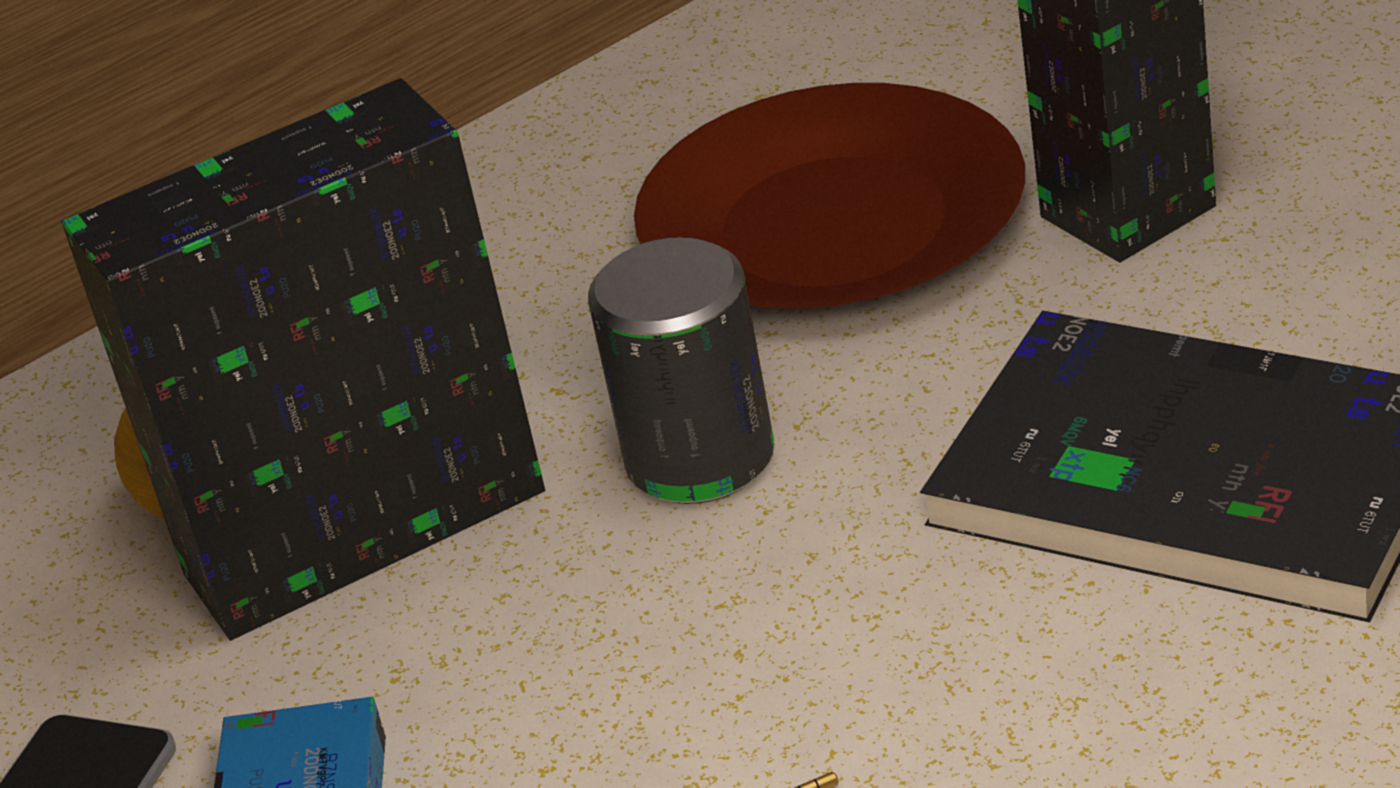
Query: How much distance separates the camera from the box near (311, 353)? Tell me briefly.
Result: Approximately 1.36 meters.
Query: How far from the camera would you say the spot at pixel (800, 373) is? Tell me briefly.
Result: About 1.51 meters.
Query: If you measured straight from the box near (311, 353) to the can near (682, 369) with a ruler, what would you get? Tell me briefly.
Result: Roughly 0.17 meters.
